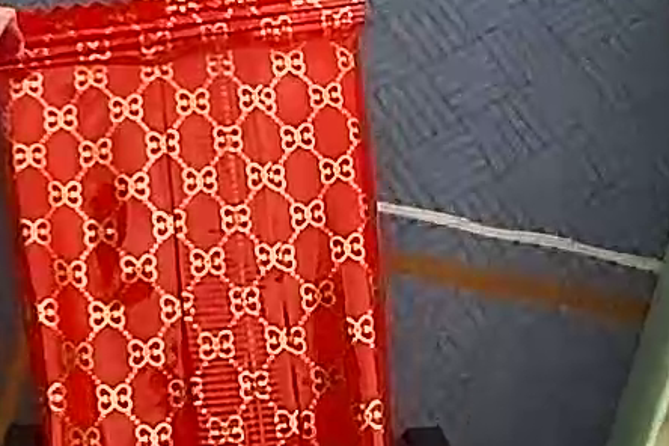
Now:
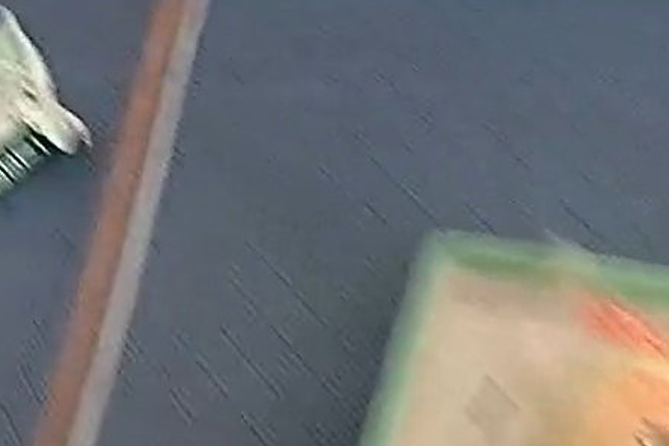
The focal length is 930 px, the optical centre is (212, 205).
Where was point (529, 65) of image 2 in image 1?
out of view
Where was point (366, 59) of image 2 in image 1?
out of view
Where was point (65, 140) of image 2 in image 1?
out of view
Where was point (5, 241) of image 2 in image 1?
out of view
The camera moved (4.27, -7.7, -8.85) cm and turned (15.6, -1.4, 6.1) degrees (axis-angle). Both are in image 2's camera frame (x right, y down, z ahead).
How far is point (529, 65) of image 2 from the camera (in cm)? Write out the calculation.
Same point in image 1: out of view, so can't triangulate
Estimated depth ≈ 28.6 cm
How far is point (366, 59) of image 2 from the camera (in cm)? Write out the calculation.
Same point in image 1: out of view, so can't triangulate
Estimated depth ≈ 29.9 cm
